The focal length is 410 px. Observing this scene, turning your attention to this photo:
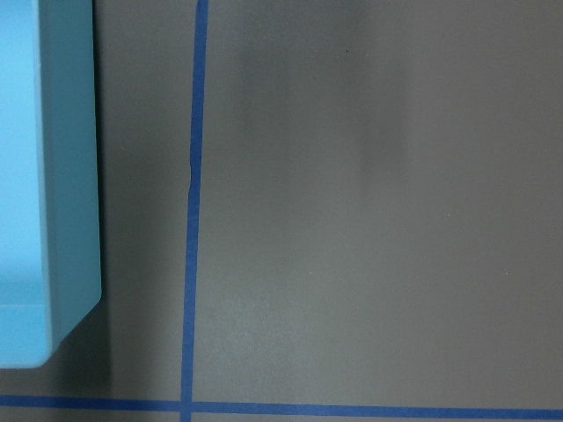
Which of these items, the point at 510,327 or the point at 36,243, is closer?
the point at 36,243

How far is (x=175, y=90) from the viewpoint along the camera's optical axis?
0.342m

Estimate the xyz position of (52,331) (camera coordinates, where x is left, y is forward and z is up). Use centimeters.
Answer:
(14.0, 24.8, -7.5)

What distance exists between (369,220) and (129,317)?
227mm

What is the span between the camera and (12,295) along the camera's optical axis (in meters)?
0.346

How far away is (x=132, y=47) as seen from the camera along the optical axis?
1.111ft

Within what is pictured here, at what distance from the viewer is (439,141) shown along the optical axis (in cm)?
35.6

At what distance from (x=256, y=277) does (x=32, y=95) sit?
0.242 meters

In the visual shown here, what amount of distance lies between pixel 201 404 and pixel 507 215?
12.66 inches

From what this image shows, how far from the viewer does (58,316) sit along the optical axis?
262 millimetres

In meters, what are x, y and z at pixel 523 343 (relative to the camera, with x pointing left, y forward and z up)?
(-0.223, 0.372, -0.123)

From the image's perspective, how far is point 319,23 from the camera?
1.130 feet

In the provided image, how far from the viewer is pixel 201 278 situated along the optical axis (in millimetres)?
354

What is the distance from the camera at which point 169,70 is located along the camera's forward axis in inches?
13.43

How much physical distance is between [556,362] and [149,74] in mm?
448

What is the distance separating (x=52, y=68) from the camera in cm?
26.3

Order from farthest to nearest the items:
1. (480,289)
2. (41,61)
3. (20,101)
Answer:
(480,289), (20,101), (41,61)

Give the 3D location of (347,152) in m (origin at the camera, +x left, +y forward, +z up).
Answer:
(-0.058, 0.353, 0.050)

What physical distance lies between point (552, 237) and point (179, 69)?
0.362 m

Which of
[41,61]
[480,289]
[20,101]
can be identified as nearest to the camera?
[41,61]

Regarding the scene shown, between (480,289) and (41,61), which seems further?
(480,289)

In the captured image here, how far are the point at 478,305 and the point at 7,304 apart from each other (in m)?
0.415

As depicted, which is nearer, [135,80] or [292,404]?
[135,80]
